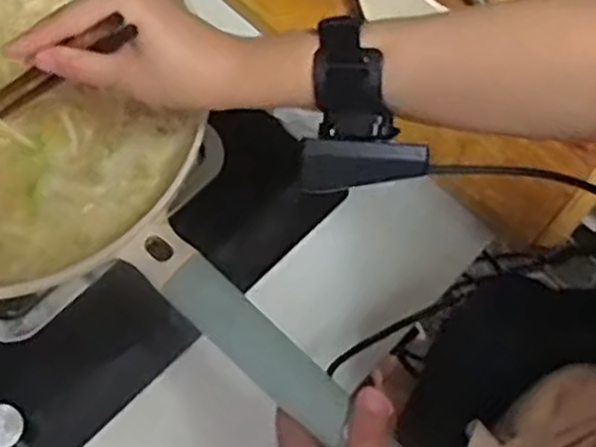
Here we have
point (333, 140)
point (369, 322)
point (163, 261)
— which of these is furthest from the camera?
point (369, 322)

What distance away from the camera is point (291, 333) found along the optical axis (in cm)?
64.0

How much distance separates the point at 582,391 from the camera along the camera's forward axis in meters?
0.450

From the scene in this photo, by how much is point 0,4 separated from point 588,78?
0.434 meters

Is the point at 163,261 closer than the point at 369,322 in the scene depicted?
Yes

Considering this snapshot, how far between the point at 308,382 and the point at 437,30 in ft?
0.687

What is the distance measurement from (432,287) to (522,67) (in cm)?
32.4

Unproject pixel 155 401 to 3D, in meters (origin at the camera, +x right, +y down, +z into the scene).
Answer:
(-0.114, 0.139, 0.611)

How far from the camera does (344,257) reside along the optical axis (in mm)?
669

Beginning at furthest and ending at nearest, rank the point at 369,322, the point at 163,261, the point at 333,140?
the point at 369,322 → the point at 163,261 → the point at 333,140

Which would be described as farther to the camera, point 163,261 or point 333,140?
point 163,261

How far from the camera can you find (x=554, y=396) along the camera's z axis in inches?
17.87

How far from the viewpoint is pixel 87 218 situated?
0.516m

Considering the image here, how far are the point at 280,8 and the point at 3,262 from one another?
1.199ft

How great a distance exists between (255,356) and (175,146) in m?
0.172

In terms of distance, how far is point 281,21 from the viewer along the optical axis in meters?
0.714

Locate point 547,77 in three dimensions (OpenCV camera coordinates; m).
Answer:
(0.117, -0.071, 0.373)

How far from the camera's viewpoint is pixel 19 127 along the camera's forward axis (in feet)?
1.706

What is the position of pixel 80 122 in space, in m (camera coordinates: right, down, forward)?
(-0.159, -0.074, 0.538)

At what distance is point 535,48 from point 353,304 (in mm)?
331

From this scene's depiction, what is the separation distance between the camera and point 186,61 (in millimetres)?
410

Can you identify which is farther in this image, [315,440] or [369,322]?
[369,322]

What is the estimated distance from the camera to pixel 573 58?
1.203ft
